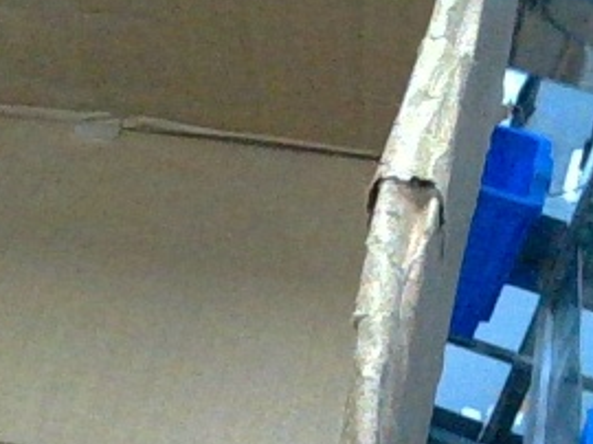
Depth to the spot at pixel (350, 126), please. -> about 33.8 cm
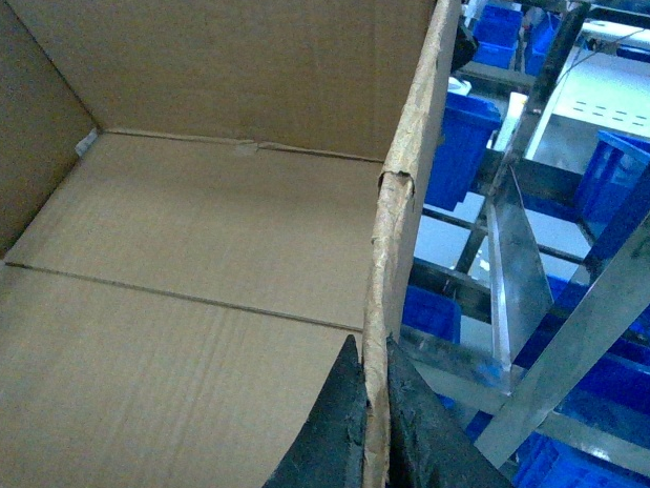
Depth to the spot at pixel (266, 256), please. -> about 30.4 cm
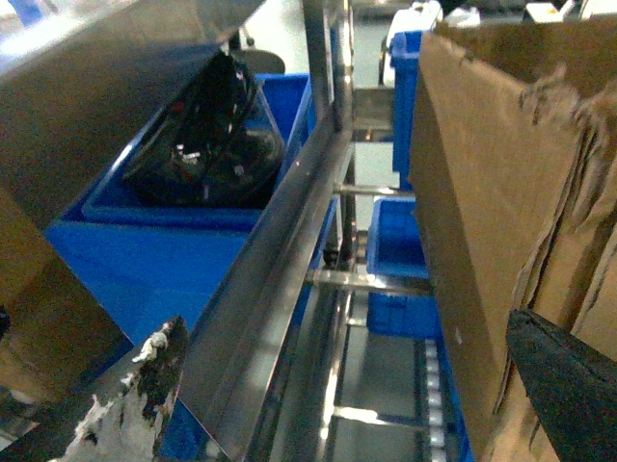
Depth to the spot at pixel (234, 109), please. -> about 68.4 cm
